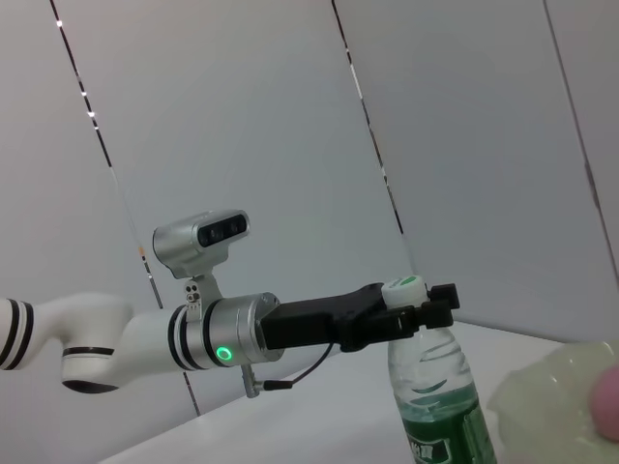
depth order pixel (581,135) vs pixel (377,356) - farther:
pixel (377,356)
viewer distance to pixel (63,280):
0.827 m
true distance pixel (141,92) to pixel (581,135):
0.592 m
